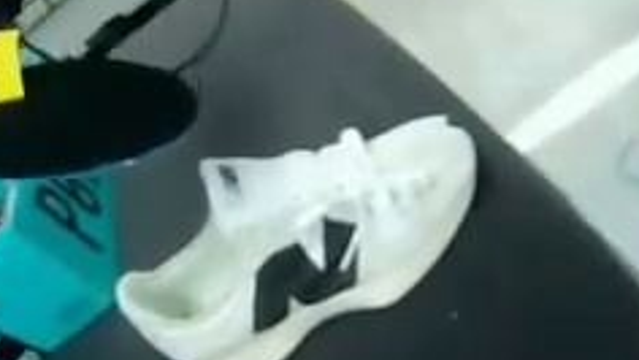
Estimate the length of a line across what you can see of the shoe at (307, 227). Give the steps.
True size ~ 28.7 cm
Opposite edges: (134, 326), (470, 135)
Apparent size = sqrt((470 - 134)**2 + (326 - 135)**2) = 386 px
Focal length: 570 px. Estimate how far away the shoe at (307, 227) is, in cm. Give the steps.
Distance from the camera = focal length * true size / apparent size = 570 * 28.7 / 386 = 42.4 cm
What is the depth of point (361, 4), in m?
2.20
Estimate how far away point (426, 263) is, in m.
0.42
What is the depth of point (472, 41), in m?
1.77
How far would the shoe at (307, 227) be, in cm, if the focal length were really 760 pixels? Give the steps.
Distance from the camera = focal length * true size / apparent size = 760 * 28.7 / 386 = 56.5 cm
